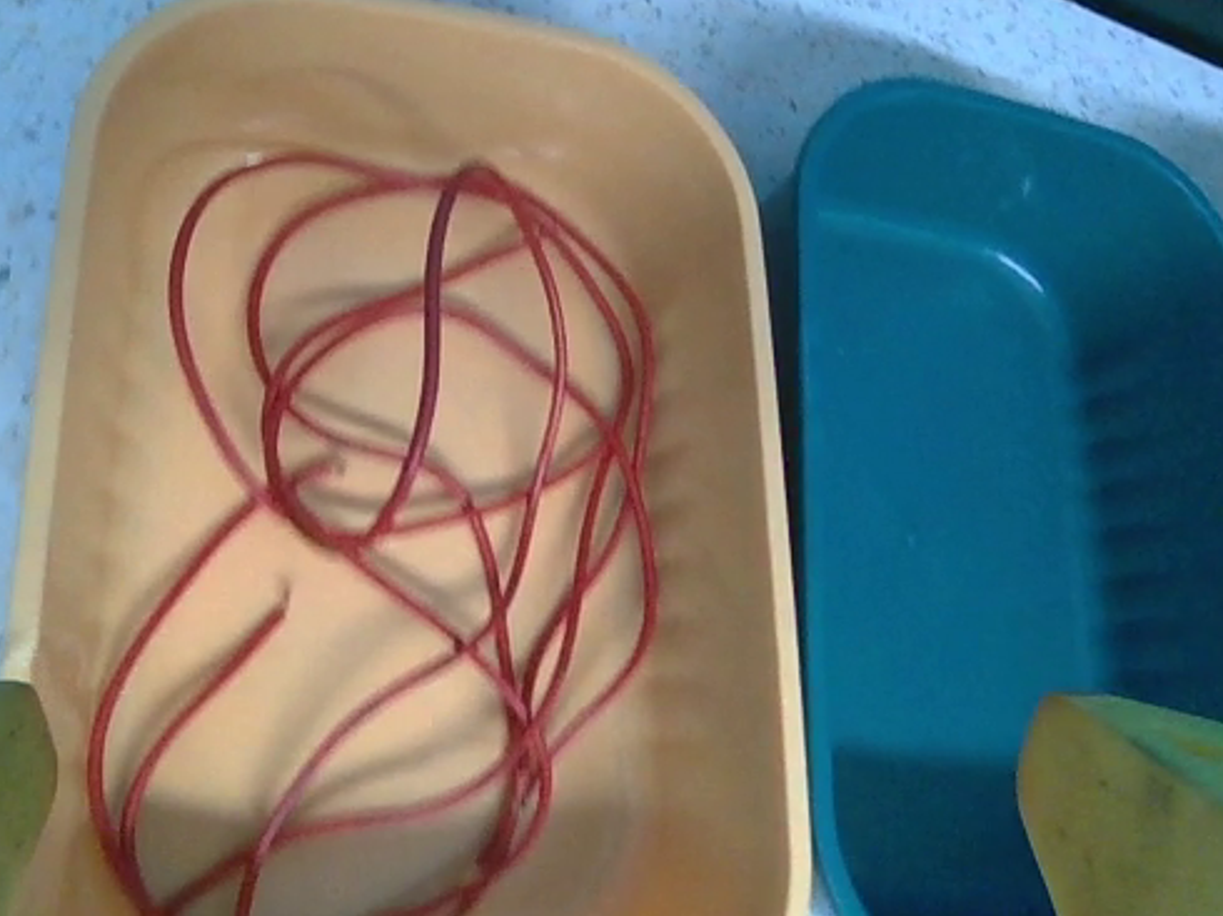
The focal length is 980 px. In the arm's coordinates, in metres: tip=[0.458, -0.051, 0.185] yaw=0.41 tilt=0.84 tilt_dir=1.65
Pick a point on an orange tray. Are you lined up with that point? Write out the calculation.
Orange tray: pixel (58, 438)
Where the gripper would land if lowered vertically: (312, 715)
Error right in the picture ≈ -0.060 m
Error up in the picture ≈ 0.051 m
Picture right, in the arm's axes = (cos(yaw), sin(yaw)) = (cos(0.41), sin(0.41)) = (0.917, 0.399)
Picture up, in the arm's axes = (-sin(yaw), cos(yaw)) = (-0.399, 0.917)
Move = error right × picture right + error up × picture up = -0.060 × (0.917, 0.399) + 0.051 × (-0.399, 0.917) = (-0.075, 0.023) m
Target = tip + move = (0.458, -0.051) + (-0.075, 0.023) = (0.383, -0.028) m
Distance to move = √((-0.075)² + 0.023²) = 0.078 m
Lined up (within 0.02 m)? 0.078 ≥ 0.02, so no
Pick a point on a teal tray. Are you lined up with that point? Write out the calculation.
Teal tray: pixel (1019, 537)
Where the gripper would land if lowered vertically: (312, 715)
Error right in the picture ≈ 0.230 m
Error up in the picture ≈ 0.056 m
Picture right, in the arm's axes = (cos(yaw), sin(yaw)) = (cos(0.41), sin(0.41)) = (0.917, 0.399)
Picture up, in the arm's axes = (-sin(yaw), cos(yaw)) = (-0.399, 0.917)
Move = error right × picture right + error up × picture up = 0.230 × (0.917, 0.399) + 0.056 × (-0.399, 0.917) = (0.189, 0.143) m
Target = tip + move = (0.458, -0.051) + (0.189, 0.143) = (0.647, 0.092) m
Distance to move = √(0.189² + 0.143²) = 0.237 m
Lined up (within 0.02 m)? 0.237 ≥ 0.02, so no
